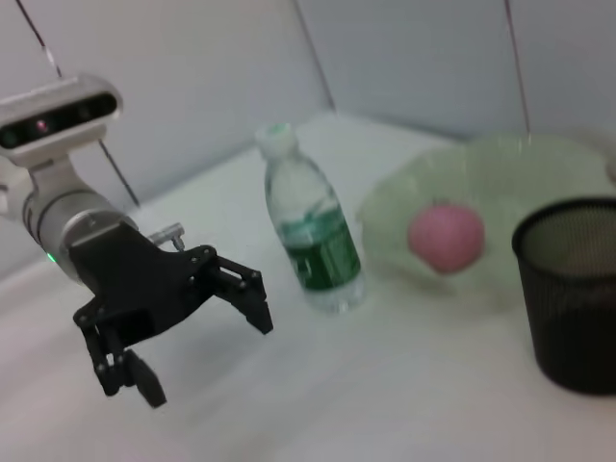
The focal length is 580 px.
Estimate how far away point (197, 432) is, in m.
0.461
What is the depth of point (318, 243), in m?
0.483
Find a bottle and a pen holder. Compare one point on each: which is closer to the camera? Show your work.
Bottle: at (313, 232), depth ≈ 47.9 cm
Pen holder: at (573, 289), depth ≈ 33.0 cm
Depths: 33.0 < 47.9
Closer: pen holder
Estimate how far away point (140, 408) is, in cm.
50.7
